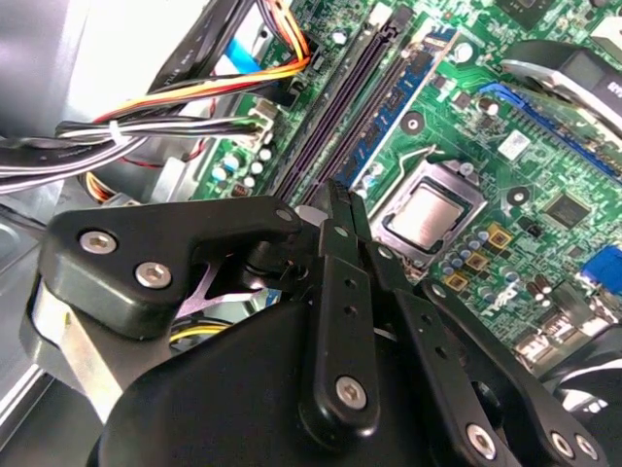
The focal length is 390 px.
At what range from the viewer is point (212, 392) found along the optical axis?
6.2cm

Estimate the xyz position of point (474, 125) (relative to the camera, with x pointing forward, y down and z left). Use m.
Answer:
(0.195, -0.054, -0.084)

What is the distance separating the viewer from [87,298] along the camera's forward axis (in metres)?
0.070

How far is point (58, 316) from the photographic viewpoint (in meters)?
0.075

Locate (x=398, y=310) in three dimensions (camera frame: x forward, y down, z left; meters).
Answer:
(0.098, 0.020, -0.023)

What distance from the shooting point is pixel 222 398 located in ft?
0.203

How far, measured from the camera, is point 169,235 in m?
0.086

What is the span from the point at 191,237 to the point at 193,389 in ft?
0.125

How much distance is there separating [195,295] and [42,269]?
35mm

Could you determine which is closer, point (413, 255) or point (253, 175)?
point (253, 175)

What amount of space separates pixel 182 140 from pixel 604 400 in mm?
255

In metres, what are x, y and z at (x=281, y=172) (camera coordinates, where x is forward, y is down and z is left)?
(0.201, -0.030, 0.015)

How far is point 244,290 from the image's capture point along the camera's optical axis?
0.365 ft

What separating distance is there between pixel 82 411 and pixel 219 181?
15.3cm

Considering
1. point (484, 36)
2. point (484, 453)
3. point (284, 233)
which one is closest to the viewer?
point (484, 453)

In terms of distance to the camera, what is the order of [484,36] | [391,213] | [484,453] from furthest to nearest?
[391,213], [484,36], [484,453]

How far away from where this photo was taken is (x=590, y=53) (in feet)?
0.390

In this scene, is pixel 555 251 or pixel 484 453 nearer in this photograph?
pixel 484 453

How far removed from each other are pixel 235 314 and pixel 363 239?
0.551 feet

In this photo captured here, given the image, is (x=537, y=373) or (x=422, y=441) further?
(x=537, y=373)

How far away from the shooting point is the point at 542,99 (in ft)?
0.474

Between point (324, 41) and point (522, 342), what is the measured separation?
0.764ft

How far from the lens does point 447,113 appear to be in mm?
193
